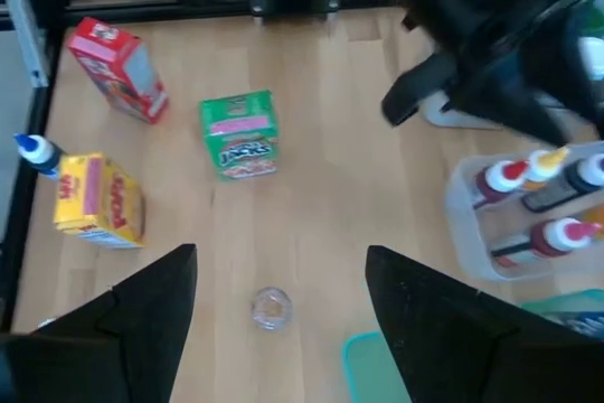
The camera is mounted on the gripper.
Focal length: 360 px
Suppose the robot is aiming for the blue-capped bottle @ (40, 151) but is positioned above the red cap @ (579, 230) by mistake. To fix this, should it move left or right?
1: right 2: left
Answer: 2
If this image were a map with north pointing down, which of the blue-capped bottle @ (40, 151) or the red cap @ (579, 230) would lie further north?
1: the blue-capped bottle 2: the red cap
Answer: 2
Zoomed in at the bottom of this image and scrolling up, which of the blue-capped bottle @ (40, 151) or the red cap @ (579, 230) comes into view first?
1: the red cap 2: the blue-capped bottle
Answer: 1
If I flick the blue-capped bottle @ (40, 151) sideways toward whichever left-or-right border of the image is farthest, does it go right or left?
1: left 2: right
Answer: 2
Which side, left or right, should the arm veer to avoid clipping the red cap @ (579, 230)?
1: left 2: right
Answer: 1
